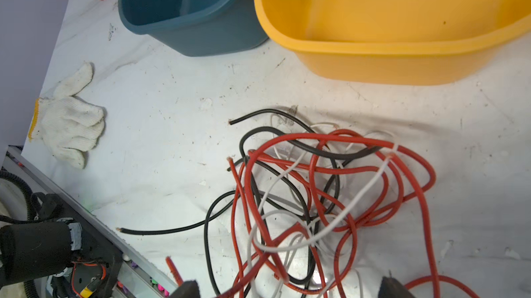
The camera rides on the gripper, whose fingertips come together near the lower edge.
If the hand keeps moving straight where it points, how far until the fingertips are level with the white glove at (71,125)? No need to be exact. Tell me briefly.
25 centimetres in the pointing direction.
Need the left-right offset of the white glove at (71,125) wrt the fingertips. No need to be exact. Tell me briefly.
Should be 31 centimetres left.
